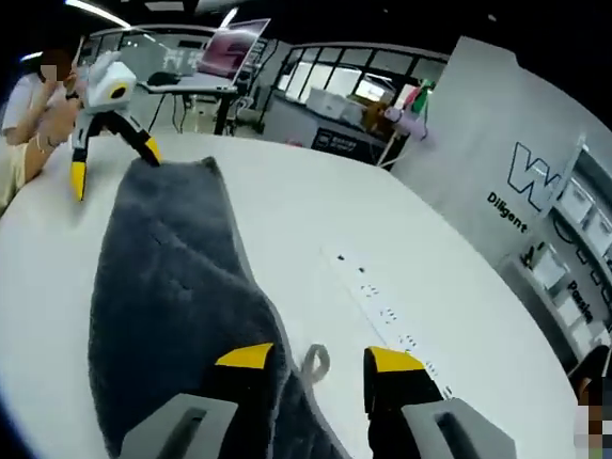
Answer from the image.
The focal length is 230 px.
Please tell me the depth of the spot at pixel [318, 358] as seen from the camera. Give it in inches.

roughly 6.8 in

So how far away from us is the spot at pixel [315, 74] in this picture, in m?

roughly 4.696 m

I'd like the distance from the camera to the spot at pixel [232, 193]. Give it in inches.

roughly 13.5 in

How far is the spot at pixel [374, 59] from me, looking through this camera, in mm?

roughly 3342 mm

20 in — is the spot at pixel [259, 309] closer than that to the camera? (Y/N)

Y

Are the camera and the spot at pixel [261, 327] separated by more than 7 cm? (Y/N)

Y

